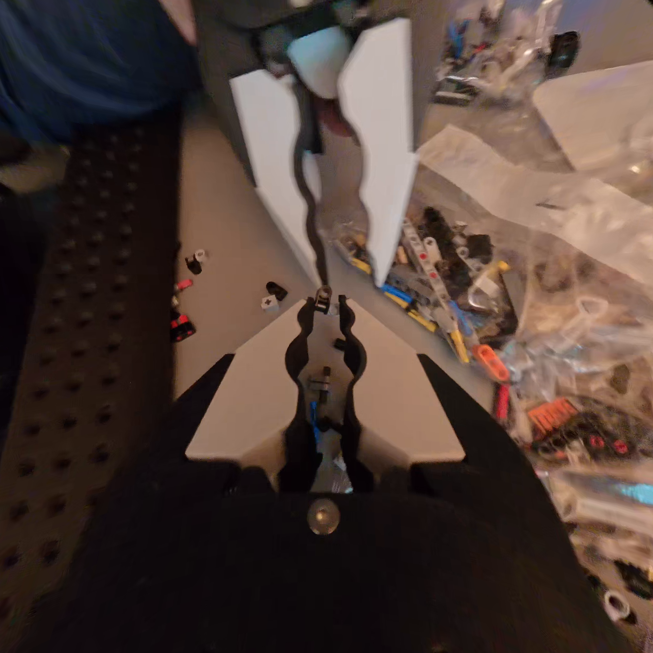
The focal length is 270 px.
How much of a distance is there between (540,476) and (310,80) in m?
0.228

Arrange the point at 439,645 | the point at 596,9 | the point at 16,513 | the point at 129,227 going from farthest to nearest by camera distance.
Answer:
the point at 596,9 → the point at 129,227 → the point at 16,513 → the point at 439,645

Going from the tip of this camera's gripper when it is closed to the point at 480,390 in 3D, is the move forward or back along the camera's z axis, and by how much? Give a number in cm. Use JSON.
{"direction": "forward", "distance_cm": 2.0}

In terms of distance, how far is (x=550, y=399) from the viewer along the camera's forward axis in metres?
0.157

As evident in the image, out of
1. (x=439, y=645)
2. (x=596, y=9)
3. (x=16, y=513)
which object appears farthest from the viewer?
(x=596, y=9)

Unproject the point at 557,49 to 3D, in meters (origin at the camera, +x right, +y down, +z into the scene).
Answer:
(0.198, -0.237, 0.235)

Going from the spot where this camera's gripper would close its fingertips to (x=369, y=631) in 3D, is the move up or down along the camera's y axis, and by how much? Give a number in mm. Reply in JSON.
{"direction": "down", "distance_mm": 57}

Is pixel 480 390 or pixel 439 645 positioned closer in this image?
pixel 439 645

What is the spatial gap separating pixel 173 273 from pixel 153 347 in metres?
0.063

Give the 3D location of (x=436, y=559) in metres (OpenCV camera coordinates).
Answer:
(0.018, 0.038, 0.044)

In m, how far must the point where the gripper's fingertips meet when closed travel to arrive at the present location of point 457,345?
0.085

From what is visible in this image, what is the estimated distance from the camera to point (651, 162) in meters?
0.193

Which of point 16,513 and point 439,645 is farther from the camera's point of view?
point 16,513

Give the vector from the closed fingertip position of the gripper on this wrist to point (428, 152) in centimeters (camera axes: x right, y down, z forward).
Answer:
(8.3, -12.6, 7.0)

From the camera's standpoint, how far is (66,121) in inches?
9.75

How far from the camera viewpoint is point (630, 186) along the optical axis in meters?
0.189

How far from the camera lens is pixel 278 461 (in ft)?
0.232

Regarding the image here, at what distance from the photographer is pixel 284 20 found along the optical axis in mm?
99

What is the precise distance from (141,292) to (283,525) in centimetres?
19.3

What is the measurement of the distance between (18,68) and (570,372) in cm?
44.0

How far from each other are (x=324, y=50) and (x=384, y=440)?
15.4 cm

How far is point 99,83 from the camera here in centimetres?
22.0

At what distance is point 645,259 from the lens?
14.4cm

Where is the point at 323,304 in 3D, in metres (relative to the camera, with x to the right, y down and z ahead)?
(-0.002, -0.012, 0.151)

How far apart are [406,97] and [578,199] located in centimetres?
14.1

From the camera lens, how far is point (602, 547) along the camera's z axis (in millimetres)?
128

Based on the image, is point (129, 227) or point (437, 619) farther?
point (129, 227)
